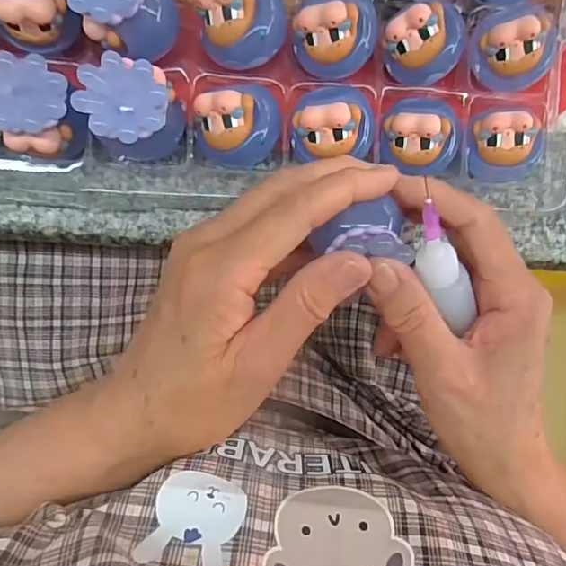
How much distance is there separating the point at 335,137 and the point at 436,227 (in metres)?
0.080

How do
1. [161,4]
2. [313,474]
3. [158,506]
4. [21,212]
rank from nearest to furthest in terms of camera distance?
[158,506] < [313,474] < [161,4] < [21,212]

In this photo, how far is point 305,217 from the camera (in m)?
0.189

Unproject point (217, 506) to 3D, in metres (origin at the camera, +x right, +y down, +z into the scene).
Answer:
(-0.023, 0.081, 0.185)

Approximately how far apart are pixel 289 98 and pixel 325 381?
19.8 cm

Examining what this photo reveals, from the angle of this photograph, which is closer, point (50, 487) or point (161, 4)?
point (50, 487)

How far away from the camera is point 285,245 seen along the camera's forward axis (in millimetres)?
189

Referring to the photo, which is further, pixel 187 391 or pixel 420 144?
pixel 420 144

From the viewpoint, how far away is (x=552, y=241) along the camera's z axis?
0.974ft

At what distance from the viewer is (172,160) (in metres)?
0.277

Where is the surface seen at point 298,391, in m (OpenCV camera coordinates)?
(0.011, 0.075, 0.351)

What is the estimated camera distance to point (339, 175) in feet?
0.640

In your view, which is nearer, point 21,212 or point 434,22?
point 434,22

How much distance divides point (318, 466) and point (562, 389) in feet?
3.634

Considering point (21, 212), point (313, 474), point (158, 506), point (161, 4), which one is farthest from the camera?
point (21, 212)

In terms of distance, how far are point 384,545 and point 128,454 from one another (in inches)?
4.02

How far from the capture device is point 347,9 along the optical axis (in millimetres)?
232

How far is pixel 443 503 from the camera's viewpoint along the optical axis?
0.201m

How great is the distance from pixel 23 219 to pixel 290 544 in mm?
206

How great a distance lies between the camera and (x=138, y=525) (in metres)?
0.178

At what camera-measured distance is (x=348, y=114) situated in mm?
233

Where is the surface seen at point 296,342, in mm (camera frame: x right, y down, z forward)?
(5, 22, 191)

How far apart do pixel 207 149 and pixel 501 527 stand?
21.1cm
